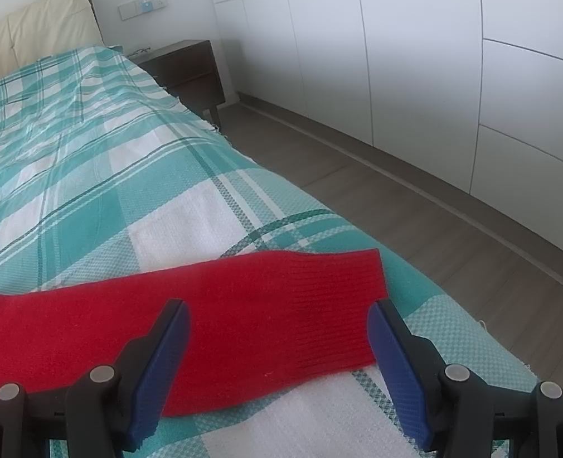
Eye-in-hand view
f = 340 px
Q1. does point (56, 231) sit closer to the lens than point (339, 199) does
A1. Yep.

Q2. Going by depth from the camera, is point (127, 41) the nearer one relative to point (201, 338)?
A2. Nope.

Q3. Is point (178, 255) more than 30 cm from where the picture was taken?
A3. Nope.

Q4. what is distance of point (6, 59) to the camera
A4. Approx. 101.7 cm.

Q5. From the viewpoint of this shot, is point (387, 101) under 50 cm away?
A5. Nope.

